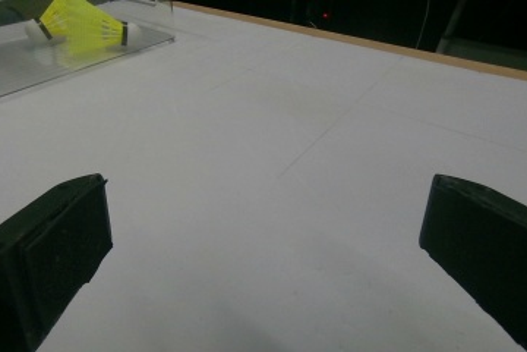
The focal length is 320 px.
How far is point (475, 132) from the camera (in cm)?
25.1
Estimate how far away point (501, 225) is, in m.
0.07
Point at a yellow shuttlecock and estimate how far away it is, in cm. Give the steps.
Location: (97, 33)
Endpoints: (69, 27), (138, 27)
Apparent size = 138 - 69 = 69 px
Actual size ≈ 7.3 cm
Depth = focal length × actual size / apparent size = 320 × 7.3 / 69 = 33.9 cm
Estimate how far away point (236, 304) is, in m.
0.14
